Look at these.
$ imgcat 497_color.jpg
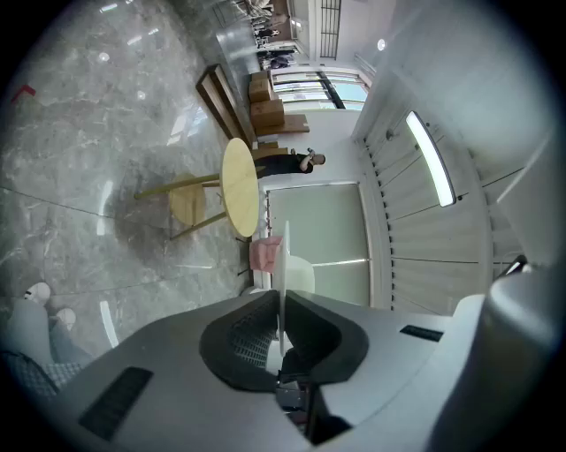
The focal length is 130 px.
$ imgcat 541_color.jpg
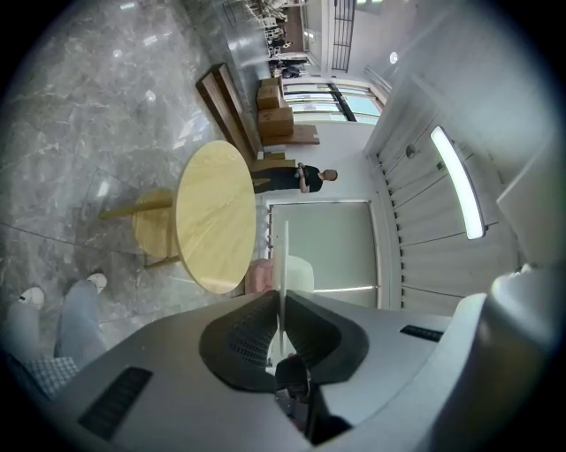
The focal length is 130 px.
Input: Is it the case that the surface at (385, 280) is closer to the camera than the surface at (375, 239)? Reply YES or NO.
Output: YES
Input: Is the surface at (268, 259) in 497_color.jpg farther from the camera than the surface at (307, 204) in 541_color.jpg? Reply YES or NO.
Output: NO
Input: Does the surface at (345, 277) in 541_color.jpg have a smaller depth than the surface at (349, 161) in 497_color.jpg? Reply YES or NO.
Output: YES
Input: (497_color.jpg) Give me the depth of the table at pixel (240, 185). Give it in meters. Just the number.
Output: 0.68
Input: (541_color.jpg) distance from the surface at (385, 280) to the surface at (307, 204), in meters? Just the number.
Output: 2.04
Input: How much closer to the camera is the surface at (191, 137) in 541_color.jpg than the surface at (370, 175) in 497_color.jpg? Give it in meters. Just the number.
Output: 1.41
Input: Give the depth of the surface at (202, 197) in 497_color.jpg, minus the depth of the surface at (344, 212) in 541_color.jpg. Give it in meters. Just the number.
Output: -1.52
